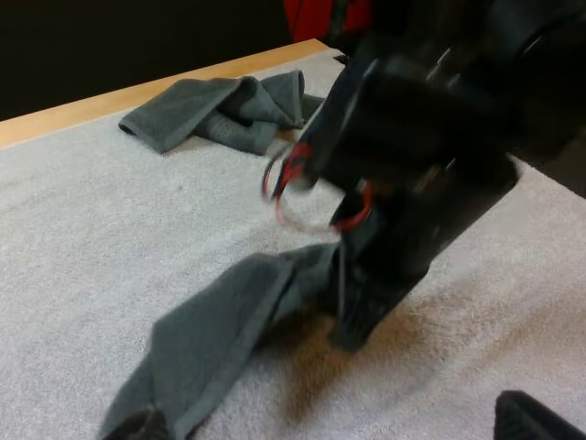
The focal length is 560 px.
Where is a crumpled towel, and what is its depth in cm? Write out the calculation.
Position in the image: (220, 108)
Endpoints: (118, 126), (302, 110)
Span in the image = √((302 - 118)² + (126 - 110)²) = 185 px
Actual span ≈ 21.1 cm
Distance from the camera = focal length × actual span / span in the image = 560 × 21.1 / 185 = 63.9 cm
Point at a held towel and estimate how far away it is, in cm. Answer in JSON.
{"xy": [220, 335], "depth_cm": 44.6}
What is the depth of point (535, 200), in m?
0.647
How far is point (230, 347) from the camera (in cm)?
43.6
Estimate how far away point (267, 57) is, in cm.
86.1
